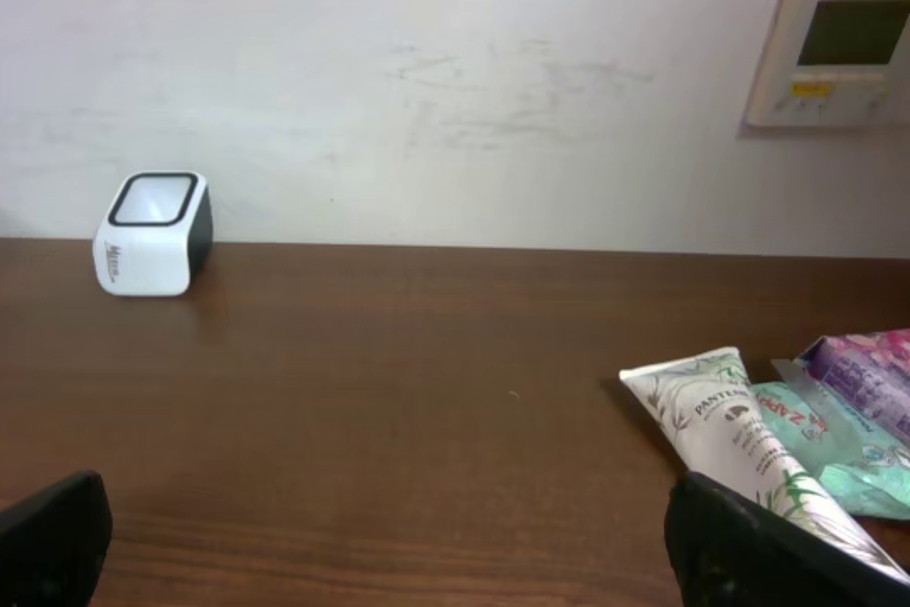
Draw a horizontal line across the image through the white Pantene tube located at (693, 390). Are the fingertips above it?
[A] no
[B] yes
A
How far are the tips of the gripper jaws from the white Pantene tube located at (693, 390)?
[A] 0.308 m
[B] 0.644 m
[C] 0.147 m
A
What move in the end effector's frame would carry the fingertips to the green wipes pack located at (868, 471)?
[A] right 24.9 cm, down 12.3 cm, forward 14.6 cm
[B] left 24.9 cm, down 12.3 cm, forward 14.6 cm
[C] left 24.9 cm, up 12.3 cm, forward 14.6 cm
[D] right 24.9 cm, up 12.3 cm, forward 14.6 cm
A
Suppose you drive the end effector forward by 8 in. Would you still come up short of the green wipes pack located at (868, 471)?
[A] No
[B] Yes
A
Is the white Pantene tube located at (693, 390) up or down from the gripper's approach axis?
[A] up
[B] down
B
